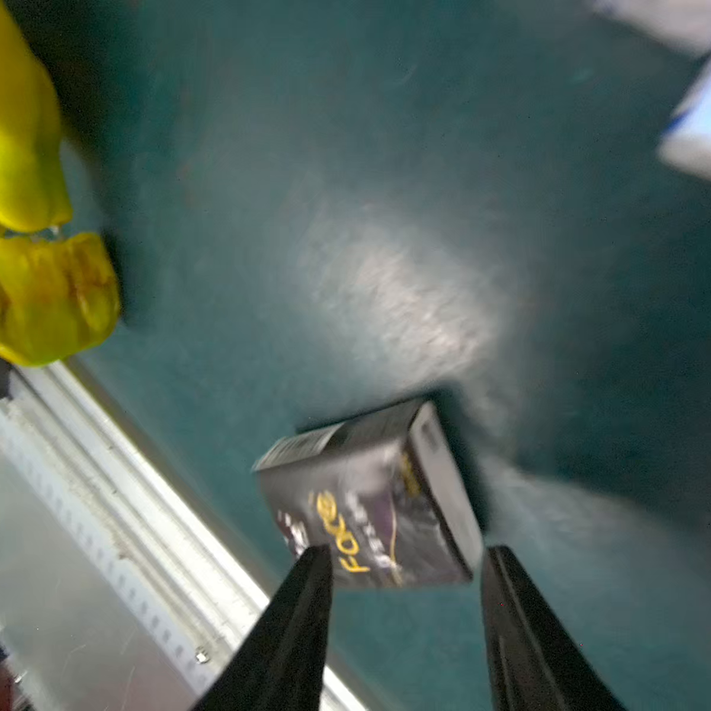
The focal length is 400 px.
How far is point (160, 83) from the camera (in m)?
0.136
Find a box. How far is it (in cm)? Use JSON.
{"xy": [362, 482], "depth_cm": 11.0}
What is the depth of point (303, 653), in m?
0.076
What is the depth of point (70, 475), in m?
0.253
